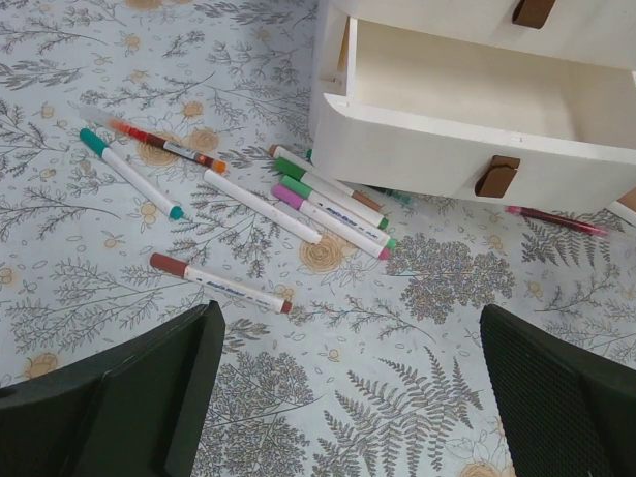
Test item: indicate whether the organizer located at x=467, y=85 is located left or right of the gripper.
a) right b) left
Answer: a) right
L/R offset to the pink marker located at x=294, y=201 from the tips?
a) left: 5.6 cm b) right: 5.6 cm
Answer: a) left: 5.6 cm
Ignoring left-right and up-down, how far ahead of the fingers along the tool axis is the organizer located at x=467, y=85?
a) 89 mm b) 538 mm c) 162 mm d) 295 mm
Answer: d) 295 mm
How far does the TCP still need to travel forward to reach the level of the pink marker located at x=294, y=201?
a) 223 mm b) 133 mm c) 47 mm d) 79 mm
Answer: a) 223 mm
